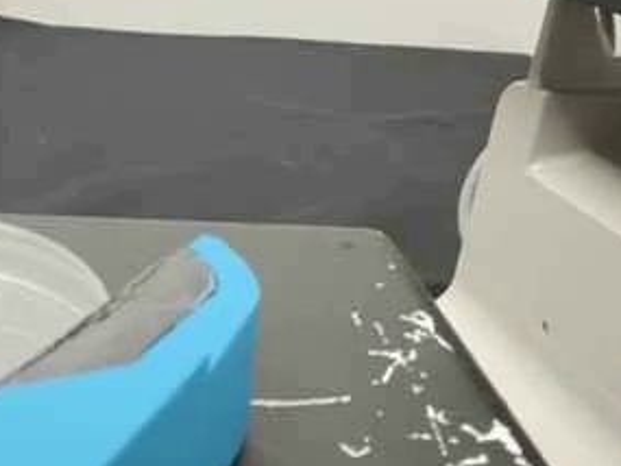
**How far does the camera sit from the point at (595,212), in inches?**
It's 15.9 in away.

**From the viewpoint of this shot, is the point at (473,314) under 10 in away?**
No.

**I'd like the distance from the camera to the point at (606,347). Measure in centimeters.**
39.8 cm from the camera.

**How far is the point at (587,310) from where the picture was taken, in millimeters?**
It's 407 mm away.

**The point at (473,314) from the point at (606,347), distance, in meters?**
It's about 0.087 m.

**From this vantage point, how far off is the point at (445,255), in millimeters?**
It's about 564 mm away.

